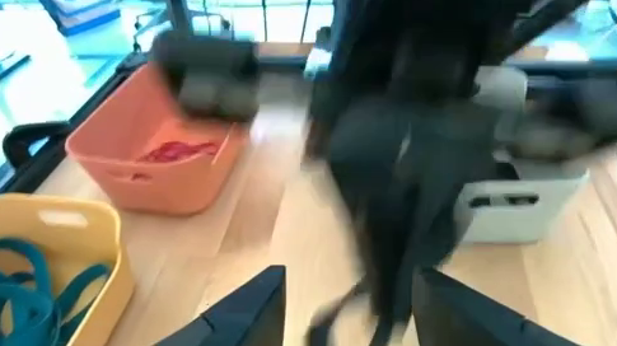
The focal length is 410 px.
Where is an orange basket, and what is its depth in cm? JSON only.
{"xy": [139, 121], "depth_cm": 50.0}
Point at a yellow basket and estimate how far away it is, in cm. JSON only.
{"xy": [71, 227], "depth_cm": 35.3}
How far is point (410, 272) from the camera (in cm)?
14.7
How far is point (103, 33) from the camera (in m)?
3.026
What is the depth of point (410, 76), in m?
0.150
